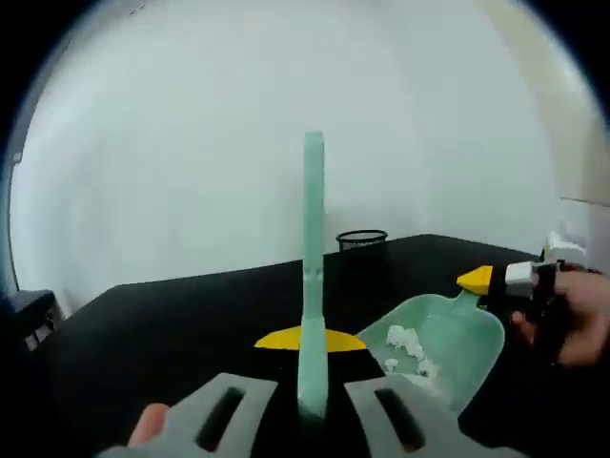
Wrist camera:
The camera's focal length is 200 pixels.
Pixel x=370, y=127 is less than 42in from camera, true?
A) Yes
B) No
A

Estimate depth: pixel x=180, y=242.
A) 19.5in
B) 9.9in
A

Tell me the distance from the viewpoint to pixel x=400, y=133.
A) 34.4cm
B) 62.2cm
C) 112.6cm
B

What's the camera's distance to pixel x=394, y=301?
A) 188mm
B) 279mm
B

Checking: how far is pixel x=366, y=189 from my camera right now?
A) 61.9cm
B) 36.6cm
A

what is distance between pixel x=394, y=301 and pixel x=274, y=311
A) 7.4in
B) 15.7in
A

